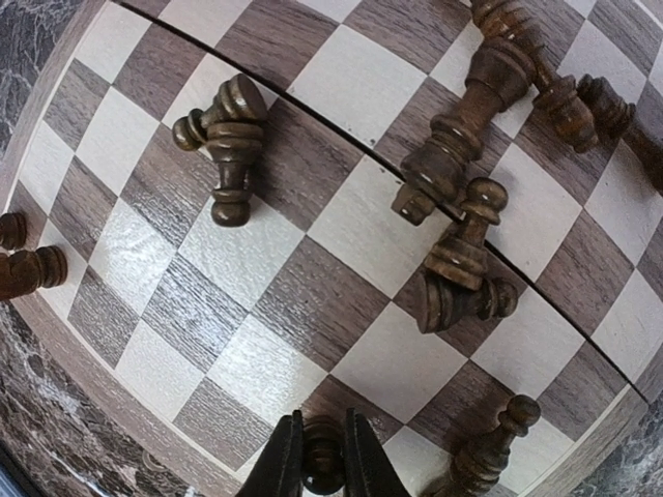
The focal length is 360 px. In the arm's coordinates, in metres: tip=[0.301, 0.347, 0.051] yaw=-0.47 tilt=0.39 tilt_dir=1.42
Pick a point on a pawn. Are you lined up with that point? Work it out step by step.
Pawn: at (459, 258)
Going straight down, the gripper lands at: (322, 428)
Offset right in the picture ≈ 0.034 m
Offset up in the picture ≈ 0.050 m
Picture right, in the arm's axes = (cos(yaw), sin(yaw)) = (cos(-0.47), sin(-0.47)) = (0.892, -0.453)
Picture up, in the arm's axes = (-sin(yaw), cos(yaw)) = (0.453, 0.892)
Move = offset right · picture right + offset up · picture up = 0.034 · (0.892, -0.453) + 0.050 · (0.453, 0.892) = (0.053, 0.029) m
Goal = tip + move = (0.301, 0.347) + (0.053, 0.029) = (0.354, 0.376) m
Distance to move = √(0.053² + 0.029²) = 0.060 m
Lined up (within 0.02 m)? 0.060 ≥ 0.02, so no
